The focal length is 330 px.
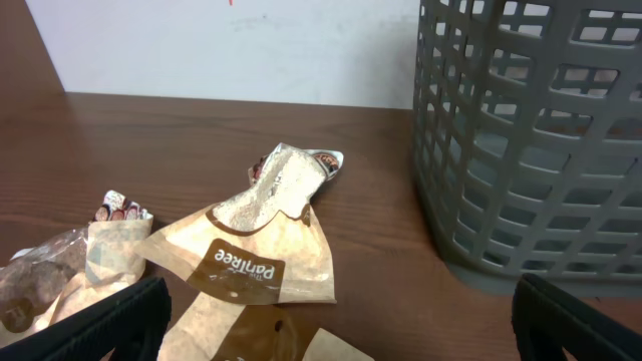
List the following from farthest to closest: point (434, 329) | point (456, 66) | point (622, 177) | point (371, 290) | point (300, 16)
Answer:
point (300, 16) > point (371, 290) > point (434, 329) > point (456, 66) > point (622, 177)

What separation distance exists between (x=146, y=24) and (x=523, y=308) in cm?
65.5

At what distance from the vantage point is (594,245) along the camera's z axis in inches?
8.96

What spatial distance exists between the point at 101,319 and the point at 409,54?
561mm

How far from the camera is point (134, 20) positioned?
1.794 ft

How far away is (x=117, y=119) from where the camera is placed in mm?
539

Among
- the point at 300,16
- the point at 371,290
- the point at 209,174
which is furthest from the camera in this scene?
the point at 300,16

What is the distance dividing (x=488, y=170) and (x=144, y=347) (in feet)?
0.684

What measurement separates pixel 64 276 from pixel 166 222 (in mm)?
103

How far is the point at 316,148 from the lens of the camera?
47.2 cm

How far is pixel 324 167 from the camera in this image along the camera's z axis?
0.367 meters

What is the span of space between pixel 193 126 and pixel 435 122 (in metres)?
0.392

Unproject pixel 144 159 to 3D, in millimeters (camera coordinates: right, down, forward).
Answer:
(-242, -29, 438)

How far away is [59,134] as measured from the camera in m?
0.492

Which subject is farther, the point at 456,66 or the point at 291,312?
the point at 291,312

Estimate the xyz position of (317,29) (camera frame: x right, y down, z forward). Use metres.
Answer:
(-0.010, -0.248, 0.530)

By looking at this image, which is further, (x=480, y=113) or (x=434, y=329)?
(x=434, y=329)

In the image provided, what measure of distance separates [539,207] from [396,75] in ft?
1.366

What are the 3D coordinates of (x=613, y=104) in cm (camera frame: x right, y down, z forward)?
(13.6, -3.6, 15.1)

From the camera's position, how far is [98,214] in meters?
0.332

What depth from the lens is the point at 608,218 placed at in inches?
7.79

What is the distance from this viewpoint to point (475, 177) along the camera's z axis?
21.3 centimetres
